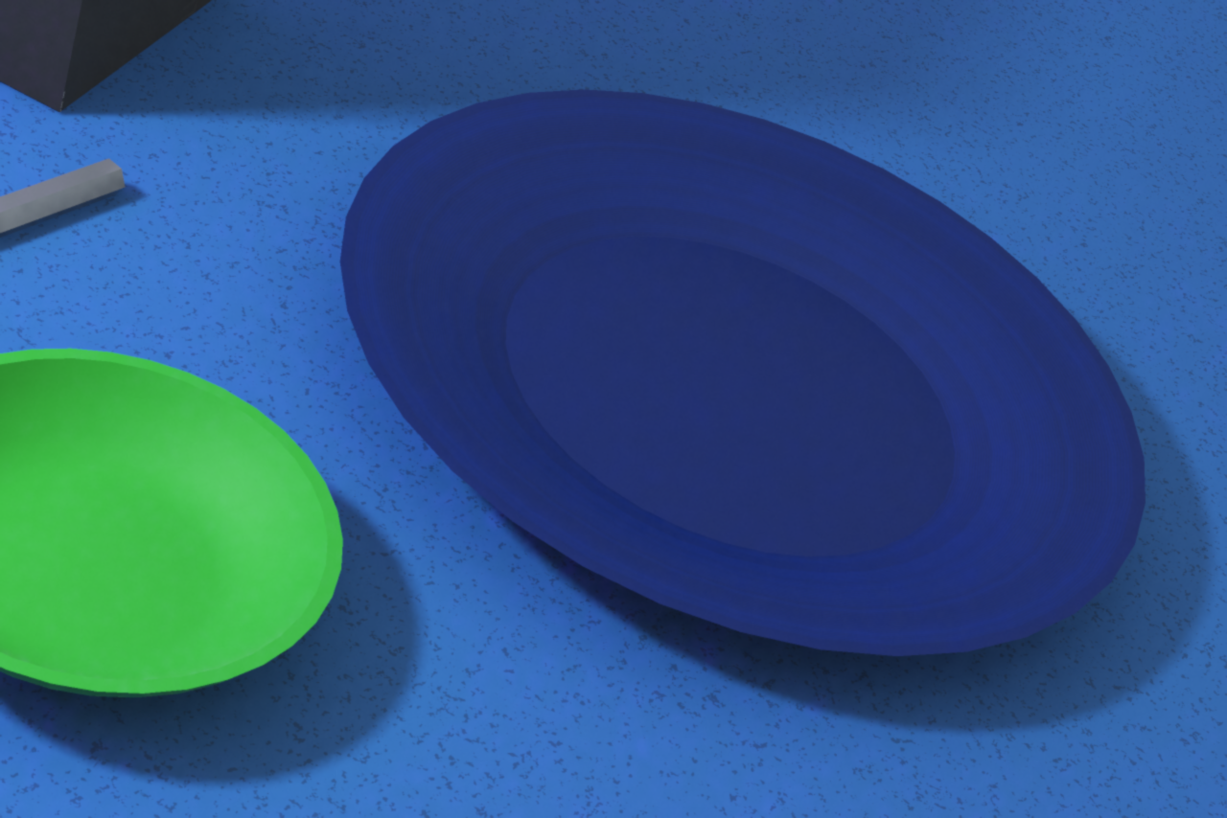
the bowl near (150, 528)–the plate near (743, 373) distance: 16.0 cm
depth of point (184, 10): 61.0 cm
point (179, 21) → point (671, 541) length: 20.5 cm
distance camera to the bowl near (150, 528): 46.9 cm
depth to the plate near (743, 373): 56.8 cm
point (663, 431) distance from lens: 54.1 cm
